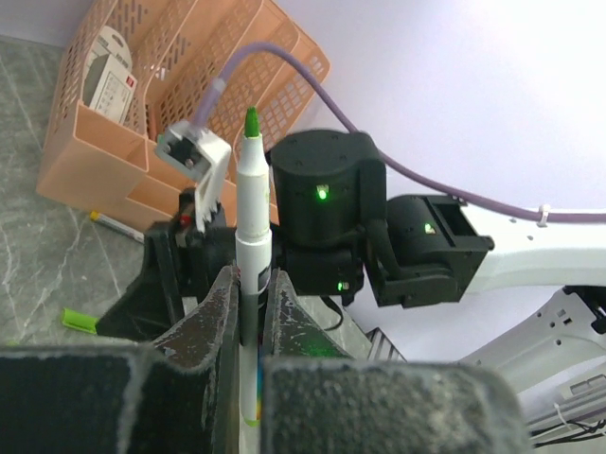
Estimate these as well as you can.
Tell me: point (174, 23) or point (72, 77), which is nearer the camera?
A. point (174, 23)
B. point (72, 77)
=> B.
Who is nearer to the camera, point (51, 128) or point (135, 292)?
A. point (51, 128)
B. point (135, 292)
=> B.
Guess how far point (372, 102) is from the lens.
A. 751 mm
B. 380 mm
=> A.
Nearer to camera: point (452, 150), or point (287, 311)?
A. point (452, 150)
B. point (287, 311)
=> B.
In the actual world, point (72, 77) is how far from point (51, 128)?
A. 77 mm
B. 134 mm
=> A.
